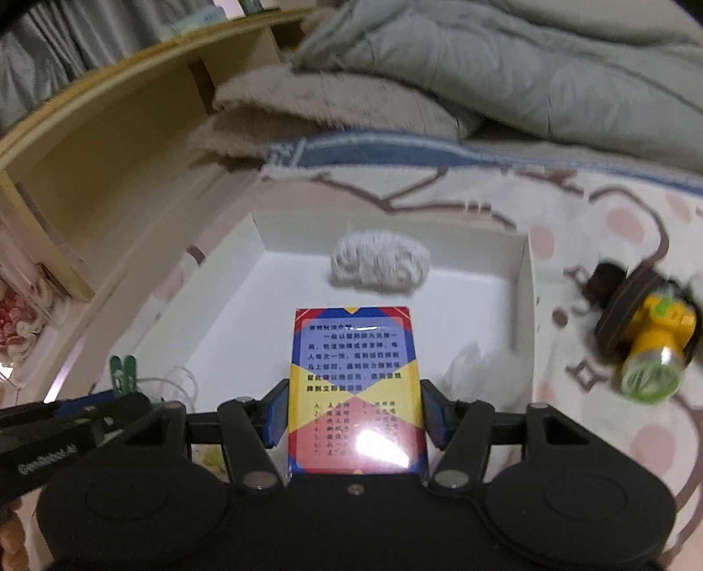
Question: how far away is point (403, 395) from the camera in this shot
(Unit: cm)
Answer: around 12.3 cm

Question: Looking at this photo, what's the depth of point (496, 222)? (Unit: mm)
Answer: around 297 mm

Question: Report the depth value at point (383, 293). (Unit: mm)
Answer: around 278 mm

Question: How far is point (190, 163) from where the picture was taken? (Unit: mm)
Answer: around 641 mm

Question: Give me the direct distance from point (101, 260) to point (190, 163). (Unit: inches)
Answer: around 12.7 in

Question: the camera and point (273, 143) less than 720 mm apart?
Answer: yes

